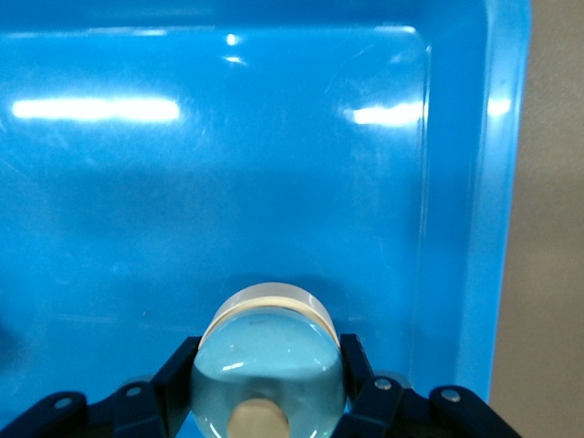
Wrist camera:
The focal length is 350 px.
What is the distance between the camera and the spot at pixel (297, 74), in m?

0.149 metres

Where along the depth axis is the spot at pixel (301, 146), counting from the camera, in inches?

6.1 inches

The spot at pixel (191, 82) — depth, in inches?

6.0 inches

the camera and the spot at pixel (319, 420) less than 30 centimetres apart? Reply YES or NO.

YES

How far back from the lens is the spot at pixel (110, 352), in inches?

7.1 inches

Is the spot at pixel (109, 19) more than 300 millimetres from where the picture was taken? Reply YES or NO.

NO

